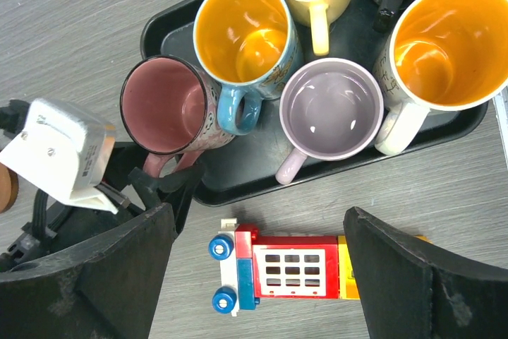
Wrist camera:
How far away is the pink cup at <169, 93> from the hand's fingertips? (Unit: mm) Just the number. 226
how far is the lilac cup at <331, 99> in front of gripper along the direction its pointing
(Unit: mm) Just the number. 211
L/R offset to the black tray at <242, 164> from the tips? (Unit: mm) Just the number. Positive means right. -24
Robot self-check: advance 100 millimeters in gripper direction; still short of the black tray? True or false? True.
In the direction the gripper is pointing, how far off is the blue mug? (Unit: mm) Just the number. 265
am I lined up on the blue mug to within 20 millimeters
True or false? False.
